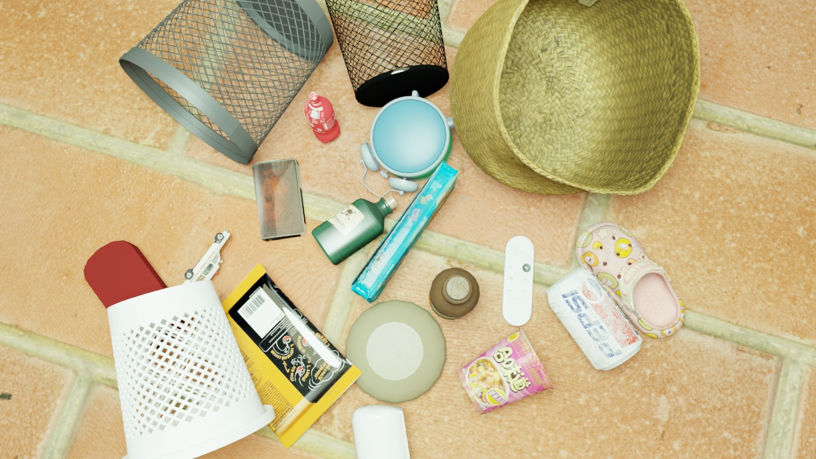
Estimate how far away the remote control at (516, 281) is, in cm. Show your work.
Edge pixels: (520, 235), (516, 326)
Physical span parallel to the image plane ~ 13.7 cm
Apparent span = sqrt((520 - 516)**2 + (326 - 235)**2) = 91 px
Focal length ~ 580 px
Depth = focal length * physical span / apparent span = 580 * 13.7 / 91 = 87.3 cm
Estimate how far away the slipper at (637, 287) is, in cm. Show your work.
Edge pixels: (587, 228), (678, 330)
Physical span parallel to the image plane ~ 19.8 cm
Apparent span = sqrt((678 - 587)**2 + (330 - 228)**2) = 137 px
Depth = focal length * physical span / apparent span = 580 * 19.8 / 137 = 83.8 cm
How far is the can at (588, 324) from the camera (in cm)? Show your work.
Edge pixels: (563, 278), (624, 362)
Physical span parallel to the image plane ~ 14.9 cm
Apparent span = sqrt((624 - 563)**2 + (362 - 278)**2) = 104 px
Depth = focal length * physical span / apparent span = 580 * 14.9 / 104 = 83.1 cm
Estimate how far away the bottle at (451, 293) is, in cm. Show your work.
Edge pixels: (454, 267), (454, 319)
Physical span parallel to the image plane ~ 7.2 cm
Apparent span = 319 - 267 = 52 px
Depth = focal length * physical span / apparent span = 580 * 7.2 / 52 = 80.3 cm
